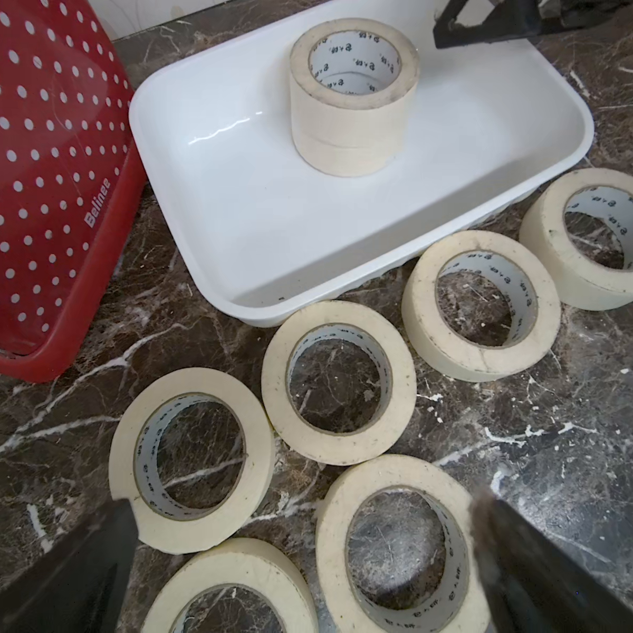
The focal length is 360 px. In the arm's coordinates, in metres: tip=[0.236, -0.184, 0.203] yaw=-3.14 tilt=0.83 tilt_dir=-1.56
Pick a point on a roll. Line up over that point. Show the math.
Roll: at (604, 194)
Spot straight below the gripper: (307, 478)
Offset right in the picture ≈ 0.271 m
Offset up in the picture ≈ 0.223 m
Picture right, in the arm's axes = (cos(yaw), sin(yaw)) = (cos(-3.14), sin(-3.14)) = (-1.000, -0.002)
Picture up, in the arm's axes = (-sin(yaw), cos(yaw)) = (0.002, -1.000)
Move = offset right × picture right + offset up × picture up = 0.271 × (-1.000, -0.002) + 0.223 × (0.002, -1.000) = (-0.271, -0.224) m
Target = tip + move = (0.236, -0.184) + (-0.271, -0.224) = (-0.035, -0.408) m
Length of the move = √((-0.271)² + (-0.224)²) = 0.352 m
Lined up to begin with (within 0.02 m)? 0.352 ≥ 0.02, so no
